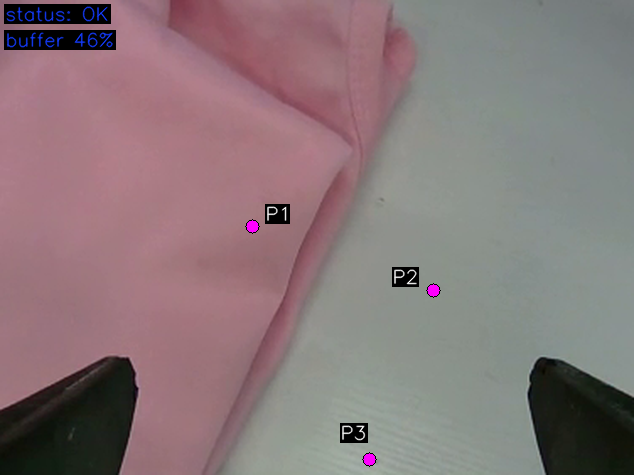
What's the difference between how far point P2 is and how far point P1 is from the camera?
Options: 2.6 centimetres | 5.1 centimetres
5.1 centimetres
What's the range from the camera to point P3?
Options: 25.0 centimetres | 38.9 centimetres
25.0 centimetres
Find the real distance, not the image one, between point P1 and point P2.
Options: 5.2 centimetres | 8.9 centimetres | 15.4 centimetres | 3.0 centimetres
8.9 centimetres
